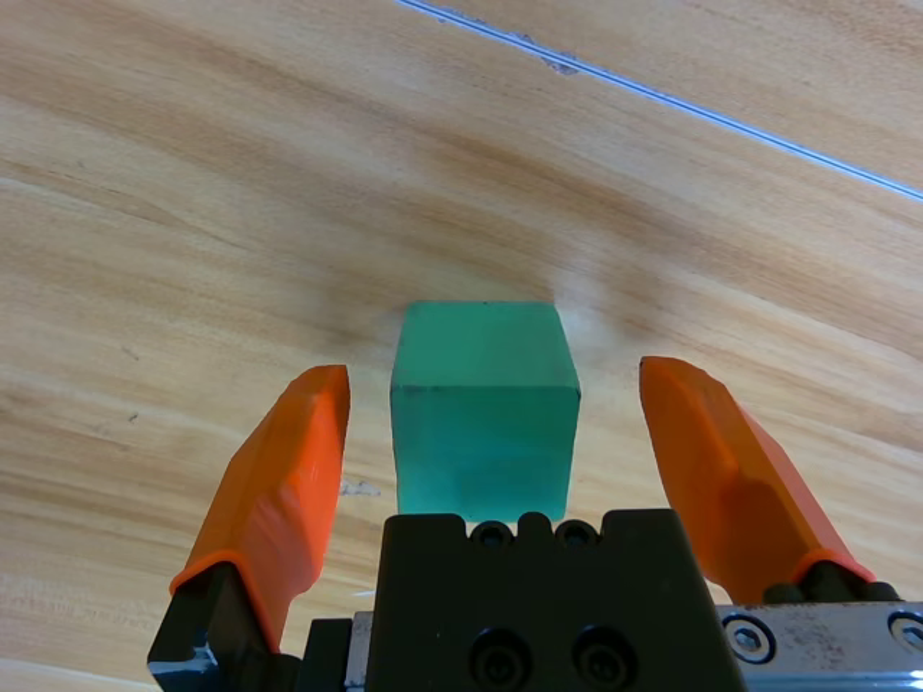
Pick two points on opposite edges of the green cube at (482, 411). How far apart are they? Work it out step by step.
Physical size ≈ 3.9 cm
Edges: (391, 411), (579, 411)
Size in pixels = 579 - 391 = 188 px
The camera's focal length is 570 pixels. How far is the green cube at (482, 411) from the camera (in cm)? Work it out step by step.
Distance = focal length × physical size / size in pixels = 570 × 3.9 / 188 = 11.8 cm
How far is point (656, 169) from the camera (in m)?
0.134
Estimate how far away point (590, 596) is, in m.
0.069
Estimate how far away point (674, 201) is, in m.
0.138
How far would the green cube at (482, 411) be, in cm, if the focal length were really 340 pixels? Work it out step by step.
Distance = focal length × physical size / size in pixels = 340 × 3.9 / 188 = 7.1 cm
